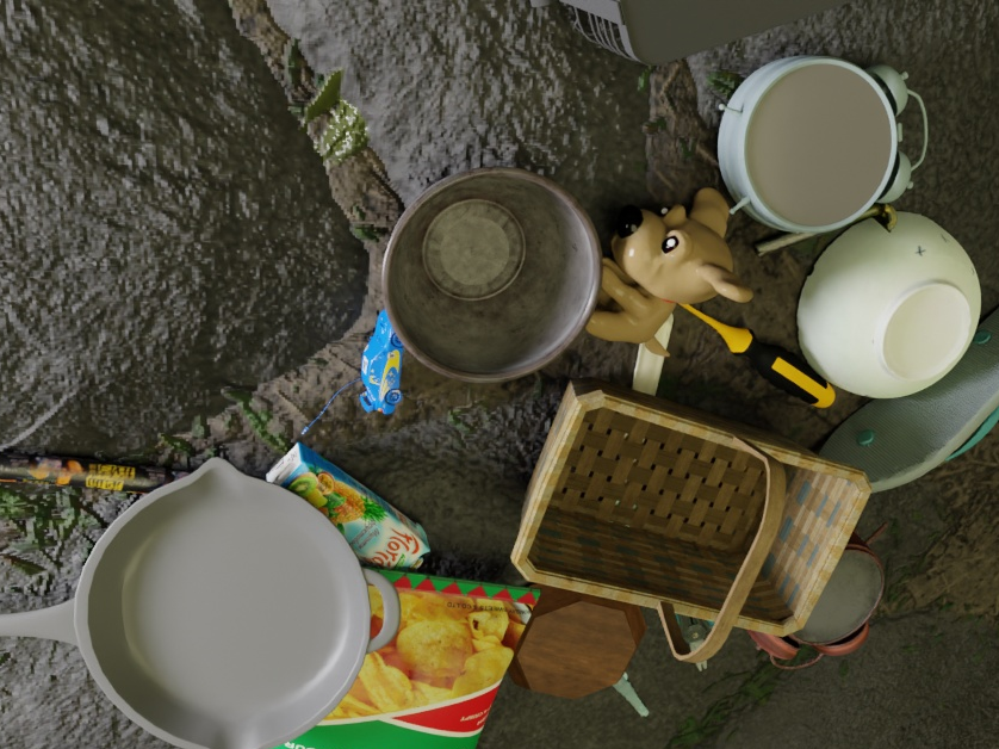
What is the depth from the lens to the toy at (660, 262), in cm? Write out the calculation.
Edge pixels: (666, 209), (666, 355)
Physical span across the view ~ 10.2 cm
Span in the image = 355 - 209 = 146 px
Focal length ~ 1090 px
Depth = focal length * physical span / span in the image = 1090 * 10.2 / 146 = 76.2 cm
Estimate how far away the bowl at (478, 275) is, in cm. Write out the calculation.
Edge pixels: (382, 275), (601, 275)
Physical span across the view ~ 14.6 cm
Span in the image = 601 - 382 = 219 px
Depth = focal length * physical span / span in the image = 1090 * 14.6 / 219 = 72.7 cm
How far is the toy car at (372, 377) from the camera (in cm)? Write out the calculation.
Edge pixels: (385, 310), (303, 436)
Physical span across the view ~ 10.3 cm
Span in the image = sqrt((385 - 303)**2 + (436 - 310)**2) = 150 px
Depth = focal length * physical span / span in the image = 1090 * 10.3 / 150 = 74.8 cm
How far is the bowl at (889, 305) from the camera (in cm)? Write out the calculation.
Edge pixels: (897, 212), (897, 398)
Physical span across the view ~ 14.8 cm
Span in the image = 398 - 212 = 186 px
Depth = focal length * physical span / span in the image = 1090 * 14.8 / 186 = 86.7 cm
